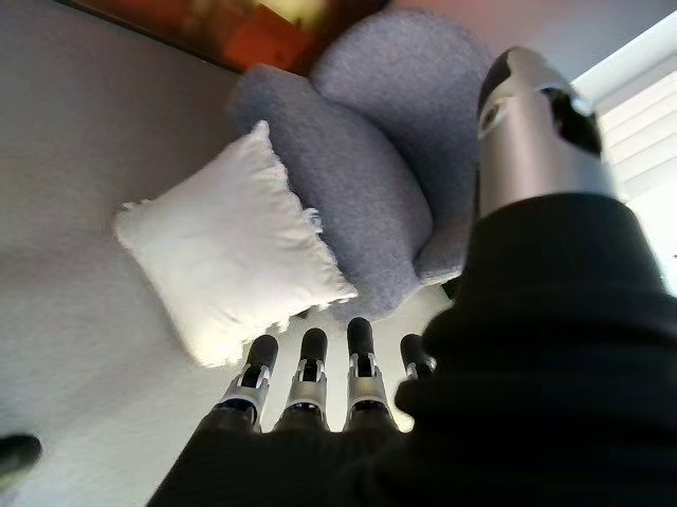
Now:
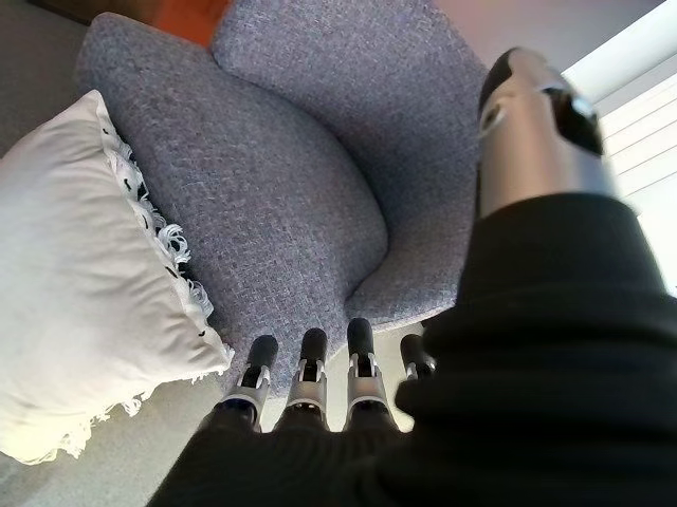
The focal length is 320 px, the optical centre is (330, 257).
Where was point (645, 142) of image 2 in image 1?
[648, 131]
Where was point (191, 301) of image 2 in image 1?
[329, 255]
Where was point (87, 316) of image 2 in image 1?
[283, 261]
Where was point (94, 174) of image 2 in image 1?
[275, 177]
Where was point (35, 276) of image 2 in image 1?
[252, 238]
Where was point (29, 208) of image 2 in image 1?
[243, 198]
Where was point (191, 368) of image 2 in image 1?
[337, 293]
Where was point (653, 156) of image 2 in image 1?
[654, 144]
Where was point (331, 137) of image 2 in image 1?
[387, 138]
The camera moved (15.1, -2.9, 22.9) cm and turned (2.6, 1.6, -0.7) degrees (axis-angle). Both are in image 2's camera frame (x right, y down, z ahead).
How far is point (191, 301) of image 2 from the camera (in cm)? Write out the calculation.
Same point in image 1: (329, 255)
Lens distortion: small
Without the rotation = (329, 255) rotated by (-2.6, -1.6, 0.7) degrees = (320, 269)
Shift in x = 320 − 191 = 129 px
Pixels from centre = 320 − 330 = -10 px
Depth = (focal length × move right − pixels from centre × move ahead) / shift = (320 × 15.1 − (-10) × 22.9) / 129 = (4832 − (-229)) / 129 = 5061 / 129 = 39.2 cm
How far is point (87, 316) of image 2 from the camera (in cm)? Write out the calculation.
Same point in image 1: (283, 261)
Lens distortion: small
Without the rotation = (283, 261) rotated by (-2.6, -1.6, 0.7) degrees = (274, 275)
Shift in x = 274 − 87 = 187 px
Pixels from centre = 274 − 330 = -56 px
Depth = (focal length × move right − pixels from centre × move ahead) / shift = (320 × 15.1 − (-56) × 22.9) / 187 = (4832 − (-1282.4)) / 187 = 6114.4 / 187 = 32.7 cm
